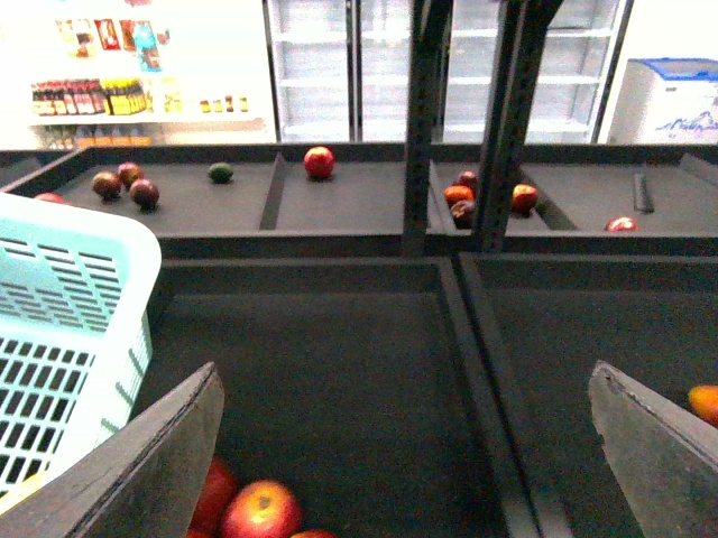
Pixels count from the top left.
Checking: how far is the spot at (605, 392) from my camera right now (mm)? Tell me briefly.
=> The spot at (605, 392) has a depth from the camera of 92 mm.
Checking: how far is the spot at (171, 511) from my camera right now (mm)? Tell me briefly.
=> The spot at (171, 511) has a depth from the camera of 80 mm.
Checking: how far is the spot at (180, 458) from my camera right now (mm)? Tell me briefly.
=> The spot at (180, 458) has a depth from the camera of 82 mm.
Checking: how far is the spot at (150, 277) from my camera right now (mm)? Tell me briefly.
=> The spot at (150, 277) has a depth from the camera of 328 mm.
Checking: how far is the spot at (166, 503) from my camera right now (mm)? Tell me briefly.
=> The spot at (166, 503) has a depth from the camera of 79 mm.
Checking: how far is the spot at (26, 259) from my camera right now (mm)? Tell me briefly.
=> The spot at (26, 259) has a depth from the camera of 368 mm.
